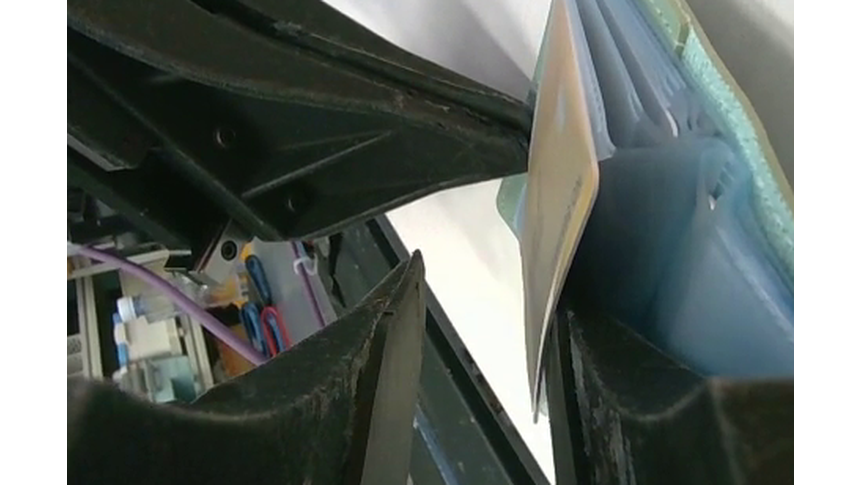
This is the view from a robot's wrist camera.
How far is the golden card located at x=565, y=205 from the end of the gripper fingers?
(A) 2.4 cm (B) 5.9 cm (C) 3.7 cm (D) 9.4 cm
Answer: C
